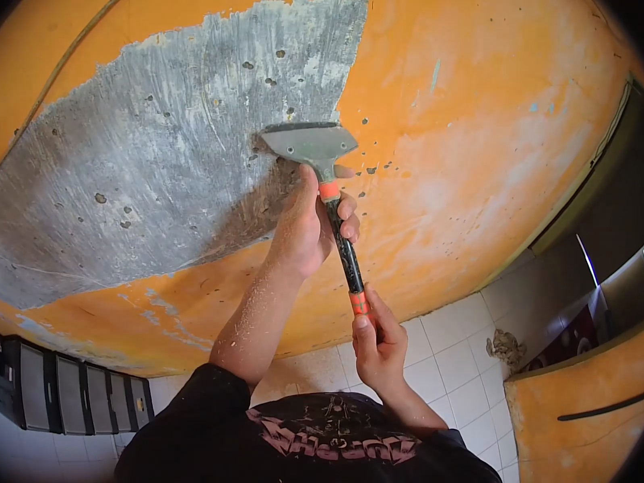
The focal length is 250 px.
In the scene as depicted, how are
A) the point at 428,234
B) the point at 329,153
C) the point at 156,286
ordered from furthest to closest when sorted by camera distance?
the point at 428,234
the point at 156,286
the point at 329,153

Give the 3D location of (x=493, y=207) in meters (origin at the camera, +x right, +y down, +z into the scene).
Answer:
(0.500, -0.102, 0.589)

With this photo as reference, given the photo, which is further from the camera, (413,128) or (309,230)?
(413,128)

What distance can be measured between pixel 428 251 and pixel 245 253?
51.8cm

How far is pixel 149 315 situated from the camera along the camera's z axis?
1.691 feet

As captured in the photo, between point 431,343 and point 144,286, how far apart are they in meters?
1.670

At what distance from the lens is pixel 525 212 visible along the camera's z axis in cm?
71.8

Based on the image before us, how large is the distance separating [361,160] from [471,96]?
196 mm

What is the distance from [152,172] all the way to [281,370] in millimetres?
1433

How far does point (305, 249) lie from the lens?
27.0 cm

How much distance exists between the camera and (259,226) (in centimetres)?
37.3

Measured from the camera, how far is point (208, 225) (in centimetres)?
33.6

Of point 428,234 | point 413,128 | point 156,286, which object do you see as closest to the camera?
point 413,128

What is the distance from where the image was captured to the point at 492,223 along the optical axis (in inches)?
27.03

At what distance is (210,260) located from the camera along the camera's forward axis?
40.7cm

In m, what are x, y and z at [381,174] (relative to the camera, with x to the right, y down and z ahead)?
(0.090, -0.101, 0.357)

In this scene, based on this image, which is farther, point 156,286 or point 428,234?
point 428,234

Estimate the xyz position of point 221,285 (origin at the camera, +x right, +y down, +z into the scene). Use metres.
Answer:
(-0.216, 0.093, 0.495)

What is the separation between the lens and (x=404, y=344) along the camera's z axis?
0.288 m

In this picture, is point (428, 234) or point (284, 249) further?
point (428, 234)

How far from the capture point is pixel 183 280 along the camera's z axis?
434 millimetres

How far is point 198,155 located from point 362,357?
312mm

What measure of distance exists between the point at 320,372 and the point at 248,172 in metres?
1.443
